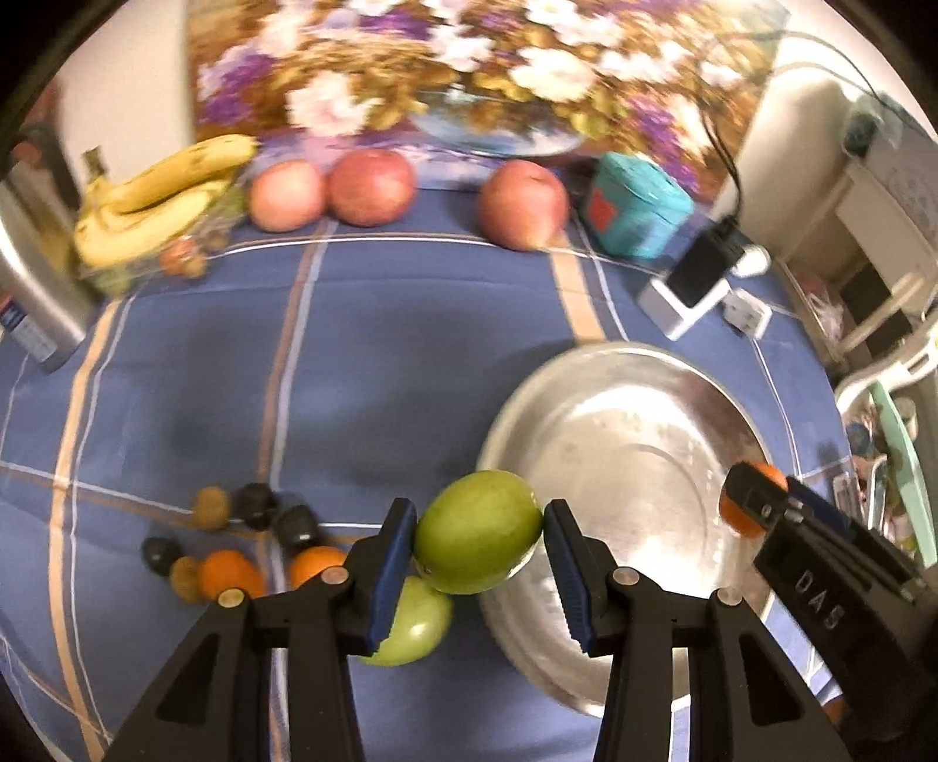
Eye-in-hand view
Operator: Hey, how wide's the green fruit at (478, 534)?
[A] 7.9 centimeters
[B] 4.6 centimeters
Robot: [B]
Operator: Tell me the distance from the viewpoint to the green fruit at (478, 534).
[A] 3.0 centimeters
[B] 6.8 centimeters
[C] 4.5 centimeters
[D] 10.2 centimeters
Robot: [D]
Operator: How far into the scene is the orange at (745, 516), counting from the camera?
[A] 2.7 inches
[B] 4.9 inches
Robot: [B]
